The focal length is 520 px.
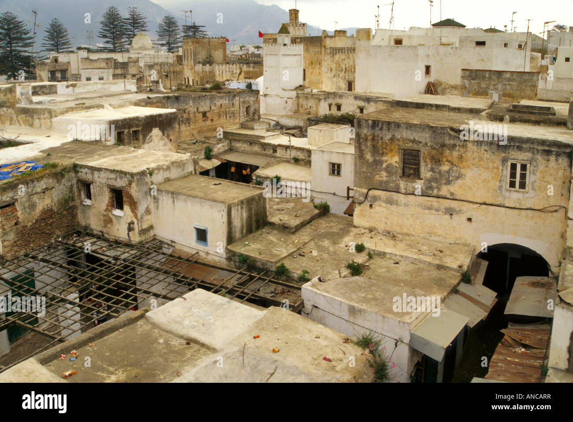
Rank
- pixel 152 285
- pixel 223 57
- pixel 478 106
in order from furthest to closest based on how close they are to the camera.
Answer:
pixel 223 57, pixel 478 106, pixel 152 285

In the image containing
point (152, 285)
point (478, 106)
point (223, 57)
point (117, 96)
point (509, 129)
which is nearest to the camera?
point (152, 285)

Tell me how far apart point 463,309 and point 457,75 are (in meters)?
27.6

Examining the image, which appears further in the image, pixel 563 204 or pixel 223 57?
pixel 223 57

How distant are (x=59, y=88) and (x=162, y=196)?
61.5 feet

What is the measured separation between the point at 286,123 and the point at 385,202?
21749 millimetres

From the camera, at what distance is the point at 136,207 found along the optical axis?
1845 cm

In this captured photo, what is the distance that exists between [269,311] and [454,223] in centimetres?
875

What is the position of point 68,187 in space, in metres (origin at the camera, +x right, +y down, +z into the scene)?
(-8.17, -0.87, 19.44)

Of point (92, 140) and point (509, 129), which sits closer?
point (509, 129)

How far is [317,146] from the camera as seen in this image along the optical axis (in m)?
29.5

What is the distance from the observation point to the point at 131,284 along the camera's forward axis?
611 inches

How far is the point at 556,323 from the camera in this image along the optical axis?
11.2m

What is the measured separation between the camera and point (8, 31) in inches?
2488

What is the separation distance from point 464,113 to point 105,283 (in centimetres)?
1524

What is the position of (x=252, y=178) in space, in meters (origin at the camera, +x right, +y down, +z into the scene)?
(-1.86, -1.76, 28.11)

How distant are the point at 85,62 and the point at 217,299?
5181cm

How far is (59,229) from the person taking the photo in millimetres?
19328

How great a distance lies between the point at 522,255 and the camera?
19.7 meters

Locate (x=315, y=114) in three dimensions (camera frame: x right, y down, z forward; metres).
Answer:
(2.35, -7.72, 41.47)

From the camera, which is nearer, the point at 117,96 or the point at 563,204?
the point at 563,204

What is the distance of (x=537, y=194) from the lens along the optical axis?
1638 centimetres

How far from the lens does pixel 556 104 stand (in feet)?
77.4
